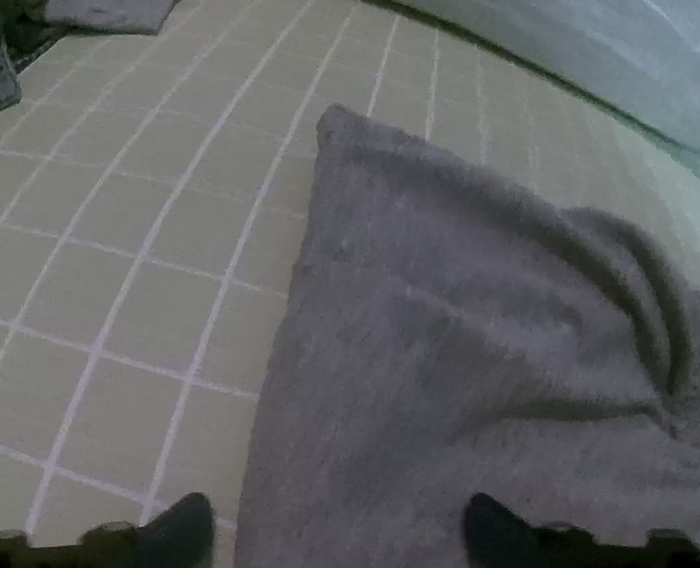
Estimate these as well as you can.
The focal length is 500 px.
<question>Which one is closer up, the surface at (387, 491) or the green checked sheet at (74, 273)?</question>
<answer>surface at (387, 491)</answer>
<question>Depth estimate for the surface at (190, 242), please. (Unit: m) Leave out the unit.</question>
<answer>0.206</answer>
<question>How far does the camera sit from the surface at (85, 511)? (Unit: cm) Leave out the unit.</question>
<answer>13.3</answer>
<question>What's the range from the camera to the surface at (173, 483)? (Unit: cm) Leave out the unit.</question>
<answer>14.7</answer>
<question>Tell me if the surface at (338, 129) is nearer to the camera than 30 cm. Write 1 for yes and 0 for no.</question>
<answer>1</answer>
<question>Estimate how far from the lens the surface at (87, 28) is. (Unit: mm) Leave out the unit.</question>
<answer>299</answer>
